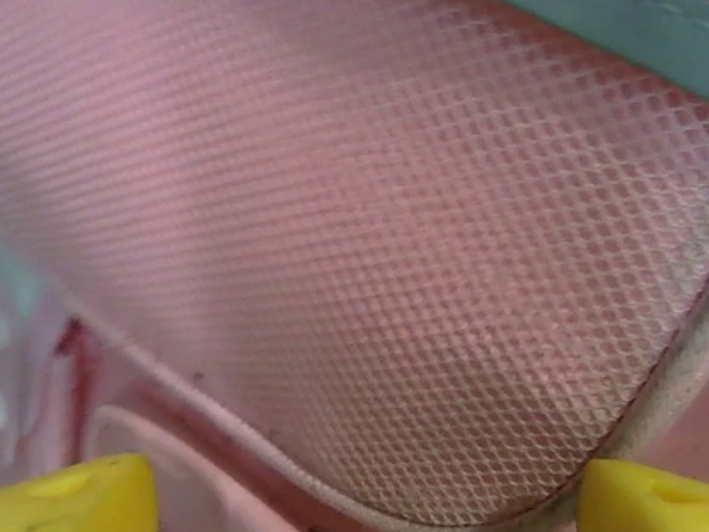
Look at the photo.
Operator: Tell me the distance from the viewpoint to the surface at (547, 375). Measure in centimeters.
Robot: 9.4 centimeters
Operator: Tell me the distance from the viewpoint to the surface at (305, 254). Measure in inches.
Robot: 4.4 inches
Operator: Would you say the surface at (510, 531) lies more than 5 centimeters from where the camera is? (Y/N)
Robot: Y
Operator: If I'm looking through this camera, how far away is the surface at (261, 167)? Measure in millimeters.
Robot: 113 millimeters
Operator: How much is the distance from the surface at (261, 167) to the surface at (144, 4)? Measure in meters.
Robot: 0.038 meters
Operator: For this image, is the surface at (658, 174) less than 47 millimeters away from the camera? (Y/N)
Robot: N
